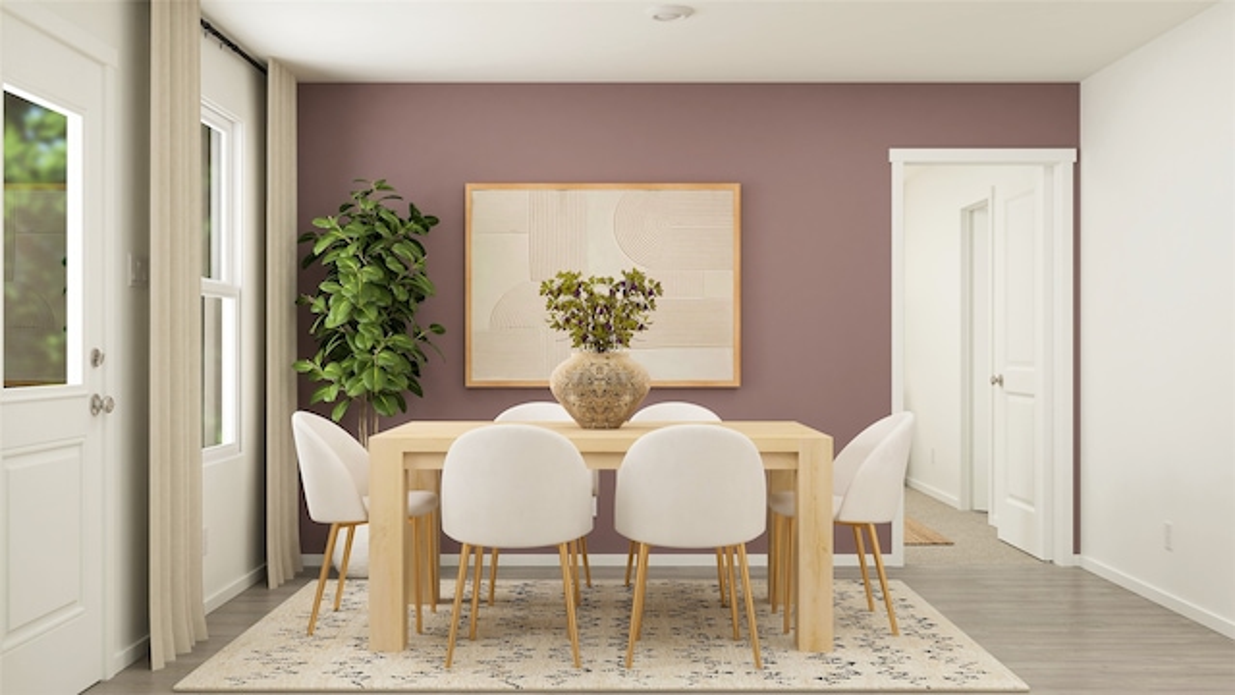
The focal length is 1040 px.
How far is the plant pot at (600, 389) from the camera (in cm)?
389.3
